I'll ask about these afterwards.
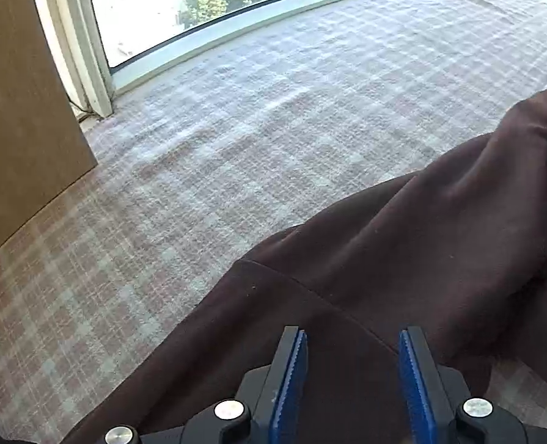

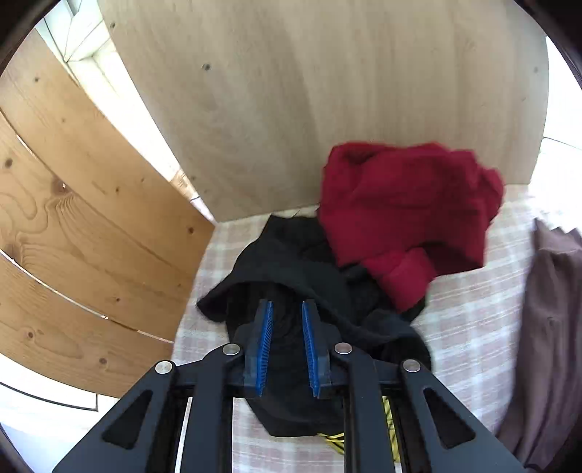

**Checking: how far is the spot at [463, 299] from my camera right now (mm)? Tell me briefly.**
Somewhere near 168 mm.

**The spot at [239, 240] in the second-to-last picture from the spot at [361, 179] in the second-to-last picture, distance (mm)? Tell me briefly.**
roughly 130 mm

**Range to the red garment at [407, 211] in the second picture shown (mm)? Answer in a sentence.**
Its depth is about 147 mm.

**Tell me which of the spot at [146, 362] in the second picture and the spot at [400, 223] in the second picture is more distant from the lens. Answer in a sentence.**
My answer is the spot at [146, 362] in the second picture.

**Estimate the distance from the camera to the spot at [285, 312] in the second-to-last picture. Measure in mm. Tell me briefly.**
About 242 mm from the camera.

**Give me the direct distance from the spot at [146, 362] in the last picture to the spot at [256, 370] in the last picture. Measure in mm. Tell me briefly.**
About 208 mm apart.

